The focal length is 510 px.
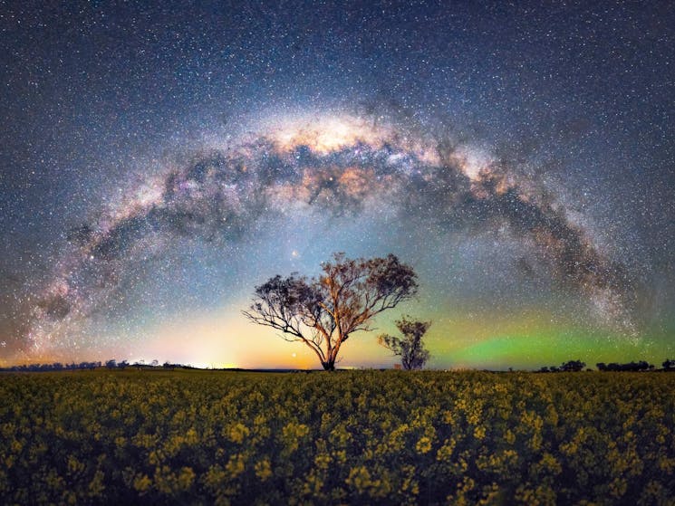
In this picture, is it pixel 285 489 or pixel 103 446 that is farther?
pixel 103 446

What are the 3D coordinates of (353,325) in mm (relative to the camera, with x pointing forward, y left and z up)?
(57062, -1819, -8084)

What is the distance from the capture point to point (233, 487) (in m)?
7.17

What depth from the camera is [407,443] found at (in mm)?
9305

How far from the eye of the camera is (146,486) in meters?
6.98

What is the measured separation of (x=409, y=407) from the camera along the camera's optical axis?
12.0 meters

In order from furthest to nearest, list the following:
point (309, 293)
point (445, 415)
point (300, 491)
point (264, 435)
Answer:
point (309, 293) > point (445, 415) > point (264, 435) > point (300, 491)

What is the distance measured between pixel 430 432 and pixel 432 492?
0.98m

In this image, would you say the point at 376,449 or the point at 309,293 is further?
the point at 309,293

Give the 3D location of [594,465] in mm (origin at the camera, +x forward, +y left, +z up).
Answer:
(8703, -4377, -3622)

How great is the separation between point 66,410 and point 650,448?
12549 mm

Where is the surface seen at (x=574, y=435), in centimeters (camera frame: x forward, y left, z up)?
(983, -456, -352)

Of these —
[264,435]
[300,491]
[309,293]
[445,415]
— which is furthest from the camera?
[309,293]

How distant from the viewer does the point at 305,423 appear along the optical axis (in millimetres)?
11203

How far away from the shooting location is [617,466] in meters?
8.27

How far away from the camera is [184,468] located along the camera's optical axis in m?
7.03

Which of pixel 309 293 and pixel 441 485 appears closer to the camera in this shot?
pixel 441 485

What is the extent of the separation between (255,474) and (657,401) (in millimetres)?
11632

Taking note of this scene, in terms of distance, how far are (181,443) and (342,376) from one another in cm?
1305

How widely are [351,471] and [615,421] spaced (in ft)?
24.6

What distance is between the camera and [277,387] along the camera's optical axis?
48.8ft

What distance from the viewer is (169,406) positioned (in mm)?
11852

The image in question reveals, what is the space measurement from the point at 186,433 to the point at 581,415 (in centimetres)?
807
